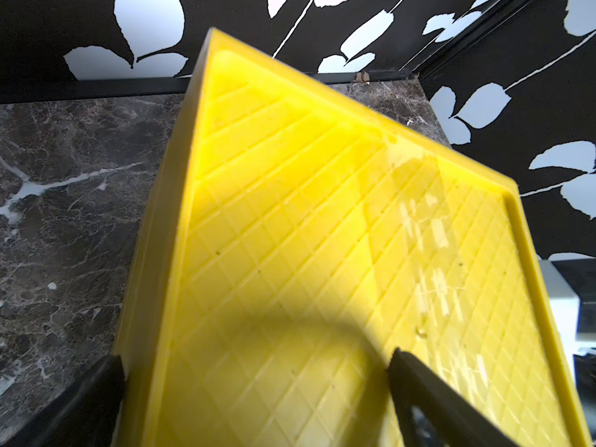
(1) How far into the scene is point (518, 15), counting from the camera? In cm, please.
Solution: It's about 60.5 cm away.
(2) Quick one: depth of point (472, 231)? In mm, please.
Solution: About 170 mm.
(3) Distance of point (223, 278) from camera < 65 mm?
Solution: no
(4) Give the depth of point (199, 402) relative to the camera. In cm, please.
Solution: It's roughly 7.9 cm from the lens.
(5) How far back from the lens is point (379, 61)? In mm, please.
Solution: That's 599 mm.
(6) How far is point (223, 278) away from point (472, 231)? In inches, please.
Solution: Roughly 5.6 in.
